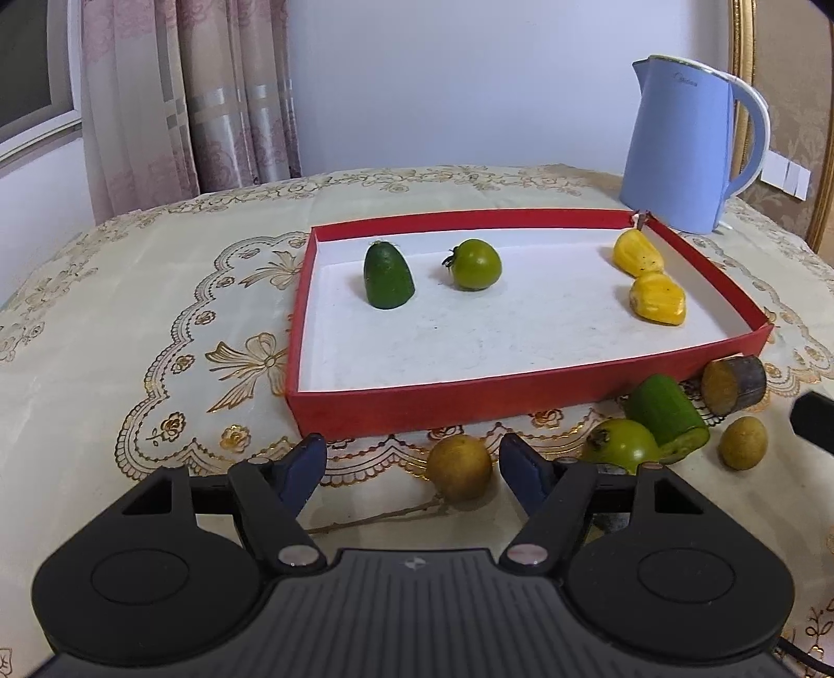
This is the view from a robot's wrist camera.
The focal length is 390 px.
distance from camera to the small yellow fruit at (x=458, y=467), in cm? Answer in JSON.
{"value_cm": 14.7}
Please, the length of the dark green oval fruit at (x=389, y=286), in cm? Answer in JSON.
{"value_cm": 4.5}
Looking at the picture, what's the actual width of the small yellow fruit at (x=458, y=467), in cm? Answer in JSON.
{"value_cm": 2.7}
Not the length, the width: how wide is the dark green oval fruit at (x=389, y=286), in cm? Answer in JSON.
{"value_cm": 3.0}
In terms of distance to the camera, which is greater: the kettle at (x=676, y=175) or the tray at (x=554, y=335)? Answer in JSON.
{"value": "kettle"}
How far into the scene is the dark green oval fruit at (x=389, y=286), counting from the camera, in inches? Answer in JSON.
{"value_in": 9.9}
